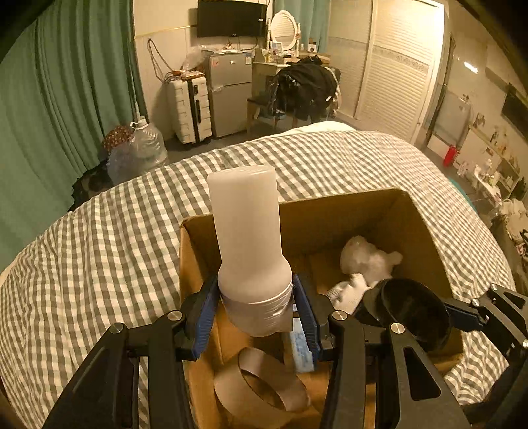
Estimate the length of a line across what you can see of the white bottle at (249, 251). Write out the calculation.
Actual span ≈ 3.0 cm
Edge pixels: (221, 254), (281, 248)
Span in the image = √((281 - 221)² + (254 - 248)²) = 60 px
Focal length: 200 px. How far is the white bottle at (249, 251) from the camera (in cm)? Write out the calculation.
Depth = focal length · actual span / span in the image = 200 · 3.0 / 60 = 10.0 cm
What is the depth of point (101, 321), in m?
0.157
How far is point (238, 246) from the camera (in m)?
0.092
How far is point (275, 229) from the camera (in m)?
0.096
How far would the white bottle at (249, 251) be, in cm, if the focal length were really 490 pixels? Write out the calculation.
Depth = focal length · actual span / span in the image = 490 · 3.0 / 60 = 24.5 cm
